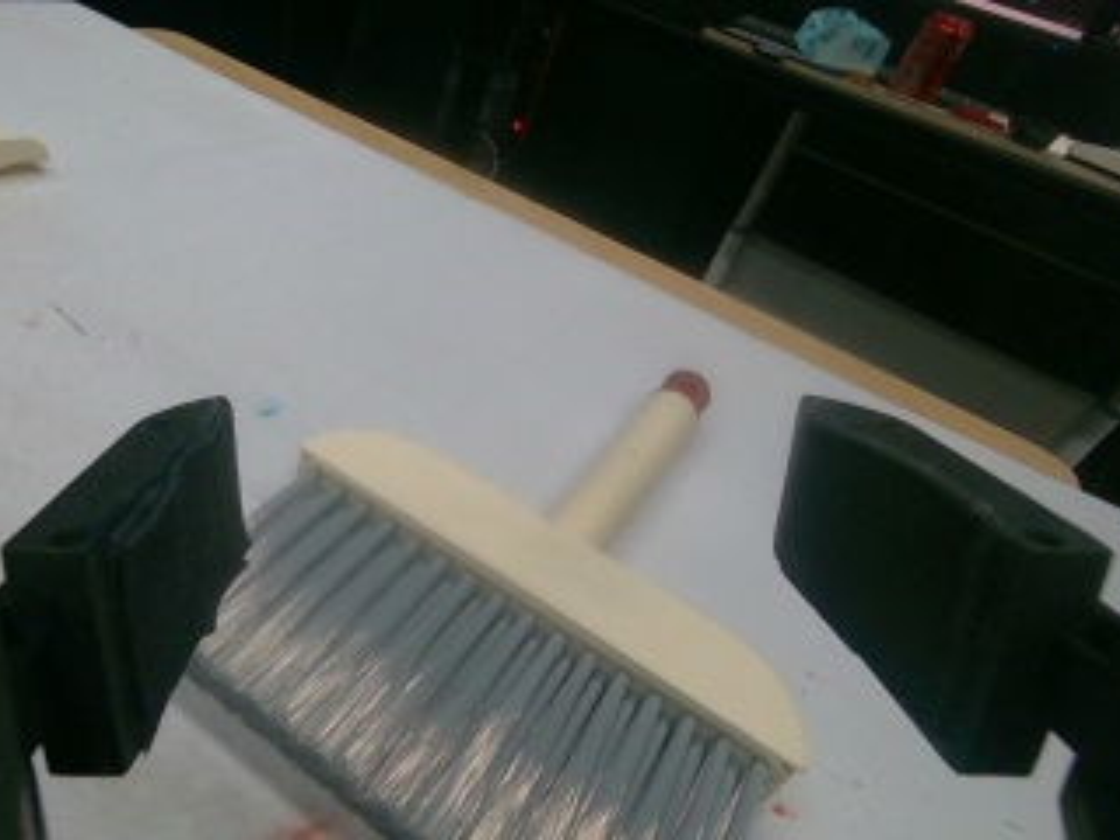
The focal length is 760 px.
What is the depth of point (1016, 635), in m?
0.067
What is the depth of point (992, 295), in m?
1.451
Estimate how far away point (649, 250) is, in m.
1.844
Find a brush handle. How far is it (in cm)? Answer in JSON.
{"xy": [593, 512], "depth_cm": 25.0}
